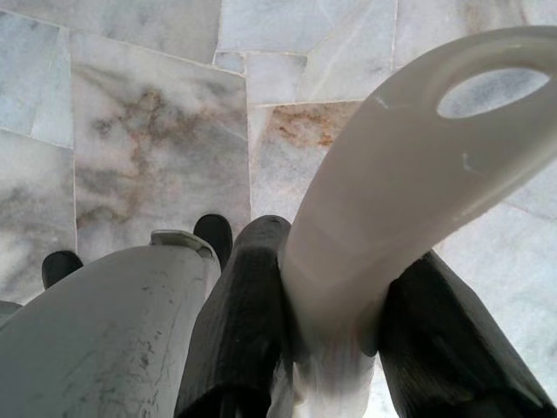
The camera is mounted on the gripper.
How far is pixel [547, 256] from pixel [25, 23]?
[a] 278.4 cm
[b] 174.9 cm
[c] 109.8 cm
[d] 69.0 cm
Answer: [c]
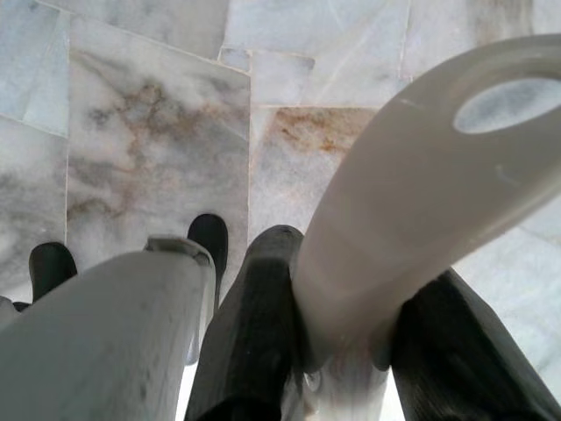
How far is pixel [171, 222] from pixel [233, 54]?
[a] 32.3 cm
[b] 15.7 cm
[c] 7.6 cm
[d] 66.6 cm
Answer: [a]
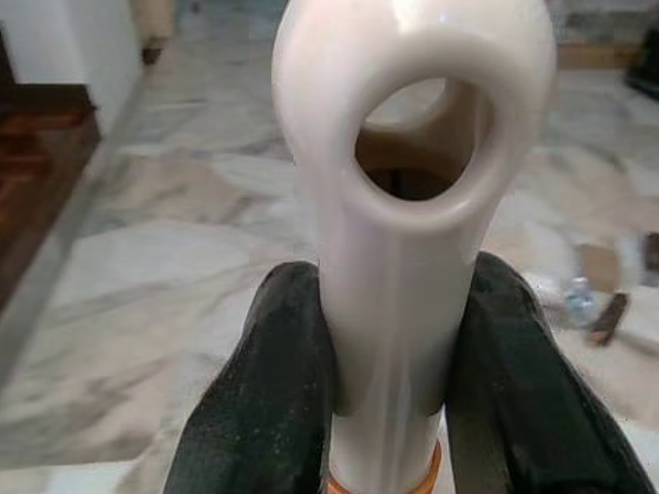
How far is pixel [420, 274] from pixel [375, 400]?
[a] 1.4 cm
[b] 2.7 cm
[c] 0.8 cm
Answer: [b]
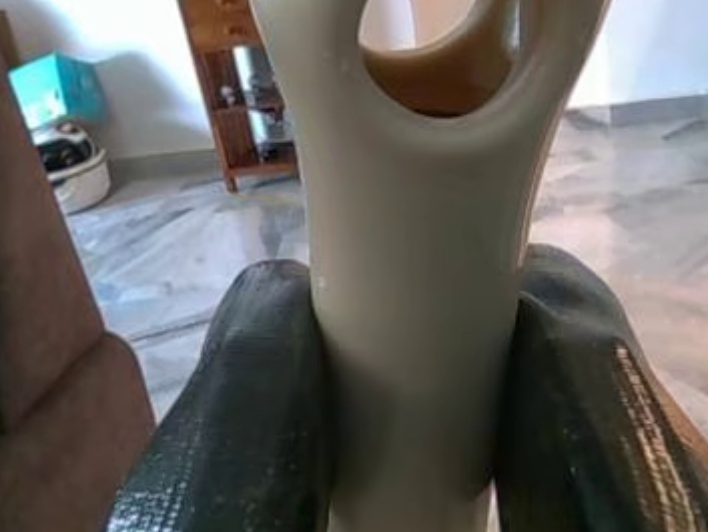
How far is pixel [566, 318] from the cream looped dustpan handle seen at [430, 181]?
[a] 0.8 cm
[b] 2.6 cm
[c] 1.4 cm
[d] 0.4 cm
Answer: [b]
